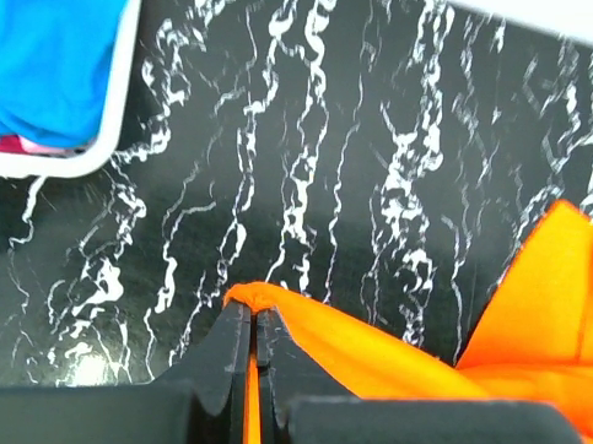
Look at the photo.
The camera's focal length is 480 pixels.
how far away is the spot at pixel <357, 0> from the camera in this shot Answer: approximately 22.2 inches
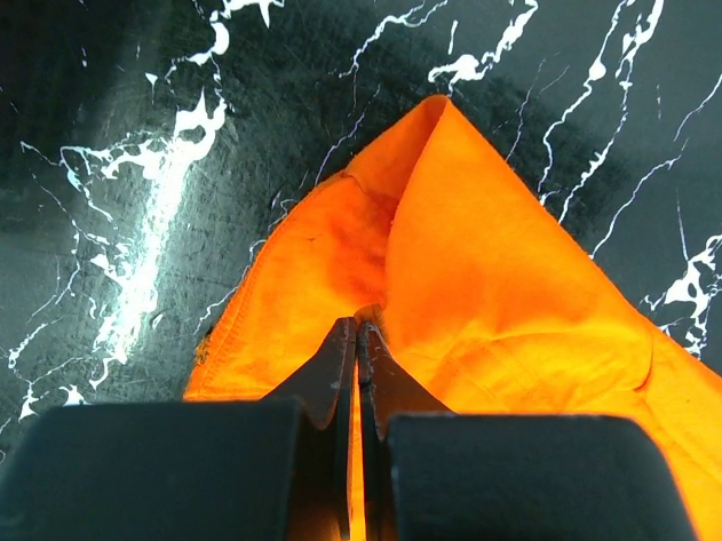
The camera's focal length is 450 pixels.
how far away is the spot at pixel <112, 204> from the camera in this shot Answer: approximately 6.8 inches
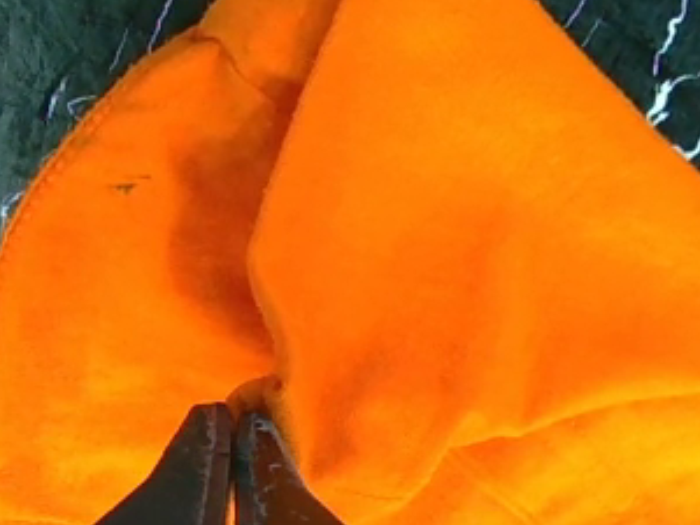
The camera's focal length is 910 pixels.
how far away is the spot at pixel <29, 210> from the camera in this shot Answer: approximately 6.2 inches
